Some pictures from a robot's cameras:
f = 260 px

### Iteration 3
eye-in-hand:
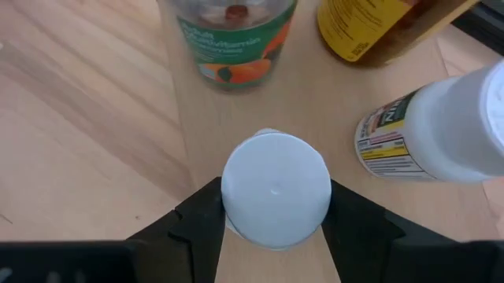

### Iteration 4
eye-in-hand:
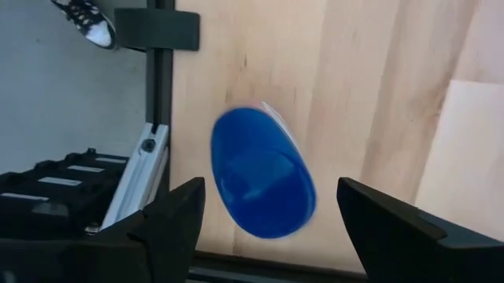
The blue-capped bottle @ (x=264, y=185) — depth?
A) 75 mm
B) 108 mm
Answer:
B
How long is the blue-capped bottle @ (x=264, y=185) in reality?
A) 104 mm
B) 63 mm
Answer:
B
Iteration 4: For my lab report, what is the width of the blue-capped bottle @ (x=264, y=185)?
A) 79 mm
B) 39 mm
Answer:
B
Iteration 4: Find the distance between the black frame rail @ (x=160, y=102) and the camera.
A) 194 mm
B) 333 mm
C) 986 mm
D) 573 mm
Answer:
A
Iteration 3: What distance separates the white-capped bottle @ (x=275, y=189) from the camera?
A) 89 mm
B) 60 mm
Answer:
A
